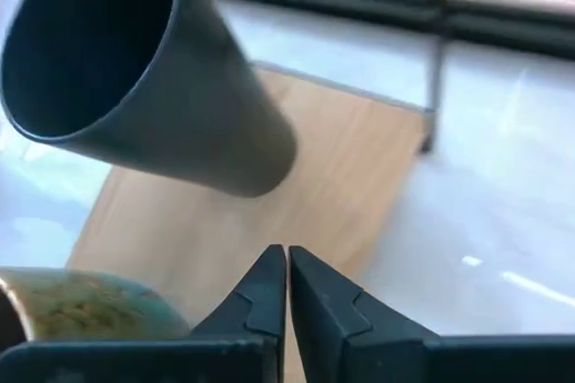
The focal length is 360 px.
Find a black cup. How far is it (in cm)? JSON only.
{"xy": [130, 107], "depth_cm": 10.2}
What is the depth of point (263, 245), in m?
0.212
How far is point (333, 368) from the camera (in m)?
0.069
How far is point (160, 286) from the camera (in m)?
0.237
